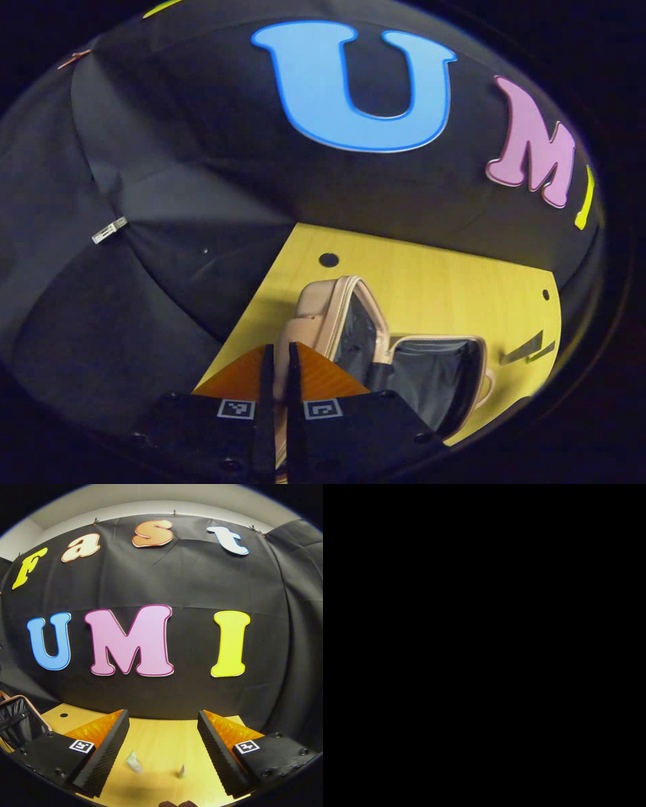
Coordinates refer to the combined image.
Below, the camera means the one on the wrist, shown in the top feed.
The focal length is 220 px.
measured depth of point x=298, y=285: 42.0 cm
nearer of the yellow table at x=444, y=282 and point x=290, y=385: point x=290, y=385
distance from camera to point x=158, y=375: 40.8 cm
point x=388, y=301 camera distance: 39.9 cm
